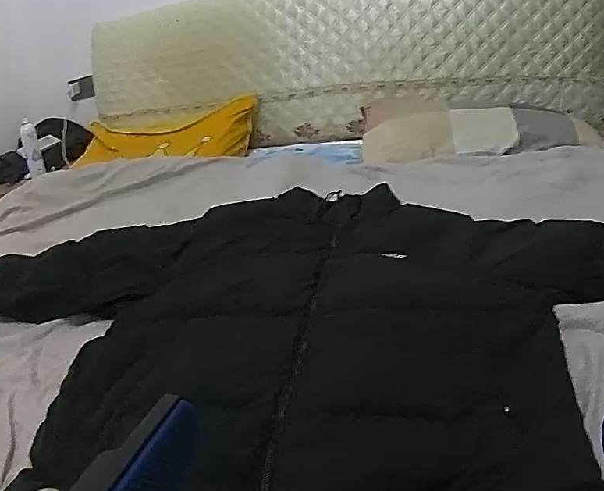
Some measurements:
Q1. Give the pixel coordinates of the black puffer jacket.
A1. [325, 369]

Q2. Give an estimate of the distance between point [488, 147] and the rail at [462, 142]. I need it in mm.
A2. no rail in view

